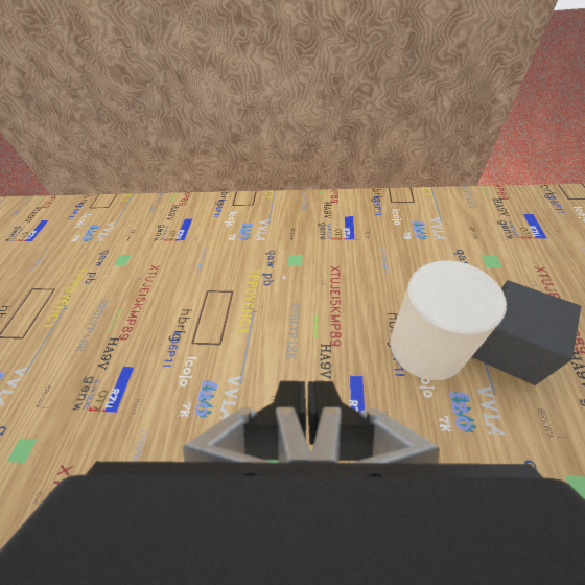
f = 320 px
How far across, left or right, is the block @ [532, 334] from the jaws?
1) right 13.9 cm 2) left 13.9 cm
1) right 13.9 cm
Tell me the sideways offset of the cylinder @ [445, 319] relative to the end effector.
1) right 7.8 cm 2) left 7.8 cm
1) right 7.8 cm
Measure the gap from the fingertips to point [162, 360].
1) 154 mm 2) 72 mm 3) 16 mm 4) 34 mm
1) 154 mm
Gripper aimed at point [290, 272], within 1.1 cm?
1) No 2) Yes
1) No
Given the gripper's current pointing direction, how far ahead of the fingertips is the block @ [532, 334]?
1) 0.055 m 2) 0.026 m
1) 0.055 m
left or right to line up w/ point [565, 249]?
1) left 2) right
2) right
